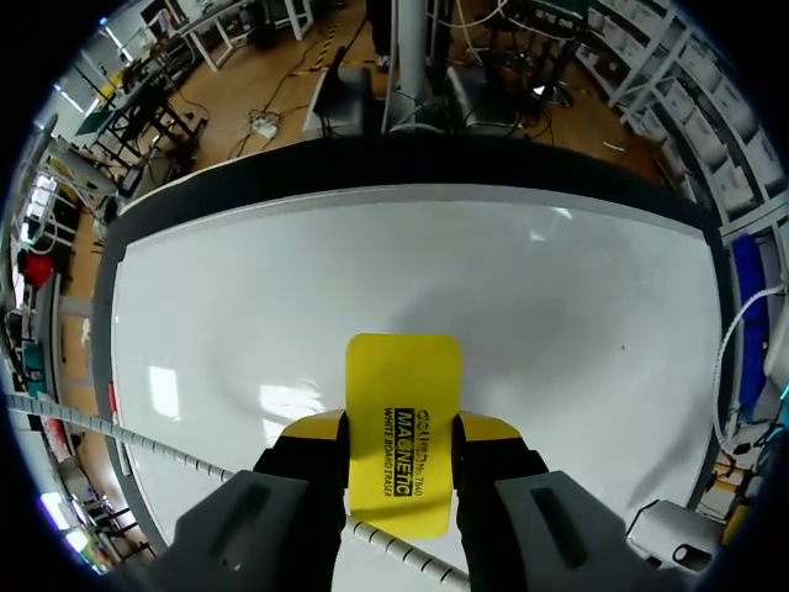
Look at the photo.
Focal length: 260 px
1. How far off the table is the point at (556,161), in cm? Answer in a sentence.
Its height is 0.0 cm.
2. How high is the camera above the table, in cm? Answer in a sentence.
The camera is at 17.0 cm.
